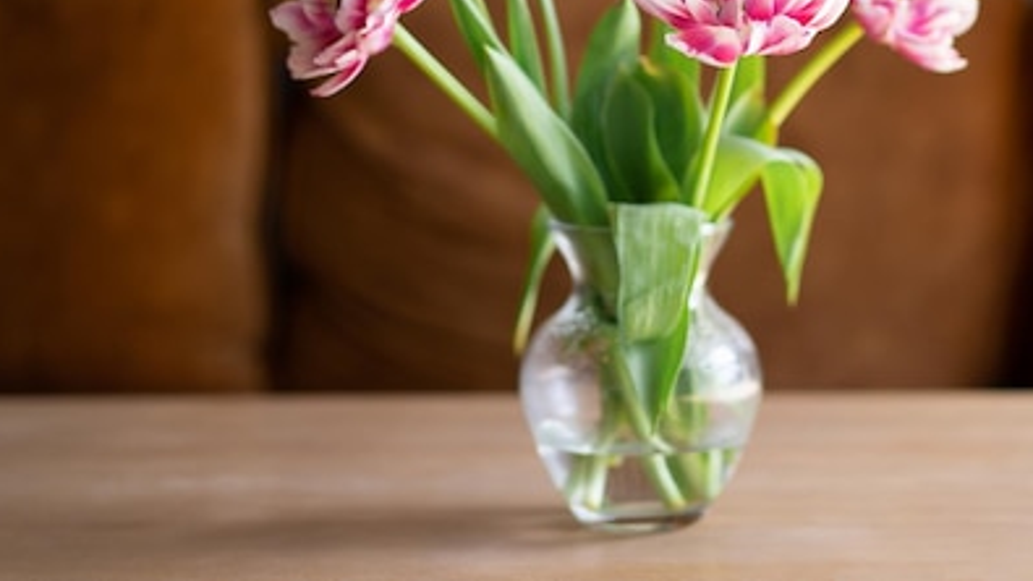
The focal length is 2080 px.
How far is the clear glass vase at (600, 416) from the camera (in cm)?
109.7
